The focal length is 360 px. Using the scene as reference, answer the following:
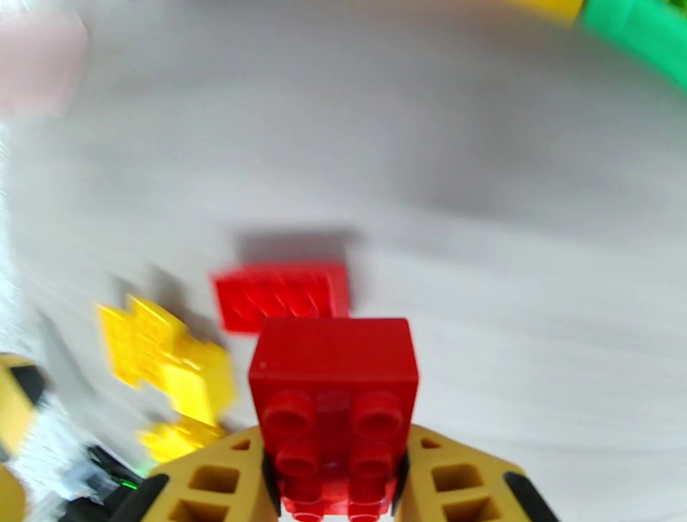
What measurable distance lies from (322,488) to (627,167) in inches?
6.61

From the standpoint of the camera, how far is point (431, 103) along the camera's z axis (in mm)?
139

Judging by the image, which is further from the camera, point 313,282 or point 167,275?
point 167,275

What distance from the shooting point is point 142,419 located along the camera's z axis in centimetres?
28.7

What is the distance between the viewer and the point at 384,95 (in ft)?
0.47

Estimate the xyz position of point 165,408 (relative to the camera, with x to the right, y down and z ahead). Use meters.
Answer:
(-0.149, 0.122, 0.262)

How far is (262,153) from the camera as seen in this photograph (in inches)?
6.71

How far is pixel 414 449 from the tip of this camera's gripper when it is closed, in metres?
0.02

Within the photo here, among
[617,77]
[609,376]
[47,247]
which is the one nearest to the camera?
[617,77]

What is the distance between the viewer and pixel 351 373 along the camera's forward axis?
63 mm

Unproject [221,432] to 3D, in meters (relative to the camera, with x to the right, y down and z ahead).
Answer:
(-0.088, 0.123, 0.235)

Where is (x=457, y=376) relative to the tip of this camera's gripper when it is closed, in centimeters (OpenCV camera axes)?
(5.6, 0.7, 7.9)

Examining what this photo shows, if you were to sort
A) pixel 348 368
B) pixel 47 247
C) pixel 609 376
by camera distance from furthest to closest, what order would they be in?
1. pixel 47 247
2. pixel 609 376
3. pixel 348 368

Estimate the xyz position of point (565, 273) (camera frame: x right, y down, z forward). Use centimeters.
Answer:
(10.0, 0.4, 13.8)

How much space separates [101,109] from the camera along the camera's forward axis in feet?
0.66

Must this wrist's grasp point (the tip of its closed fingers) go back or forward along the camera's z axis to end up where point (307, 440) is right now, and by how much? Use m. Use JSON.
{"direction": "back", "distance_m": 0.022}

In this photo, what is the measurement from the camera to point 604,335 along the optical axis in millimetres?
137

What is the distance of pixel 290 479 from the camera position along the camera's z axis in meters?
0.07

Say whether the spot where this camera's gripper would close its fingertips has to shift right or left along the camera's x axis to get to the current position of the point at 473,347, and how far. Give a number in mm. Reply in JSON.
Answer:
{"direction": "right", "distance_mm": 61}

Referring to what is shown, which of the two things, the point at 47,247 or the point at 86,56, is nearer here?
the point at 86,56

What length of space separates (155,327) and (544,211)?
22.3 cm

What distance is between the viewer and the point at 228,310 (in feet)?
0.57

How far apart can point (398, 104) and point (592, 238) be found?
105mm

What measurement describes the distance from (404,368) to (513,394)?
13.3 cm

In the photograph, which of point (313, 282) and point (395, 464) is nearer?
point (395, 464)

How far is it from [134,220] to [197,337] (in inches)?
3.57
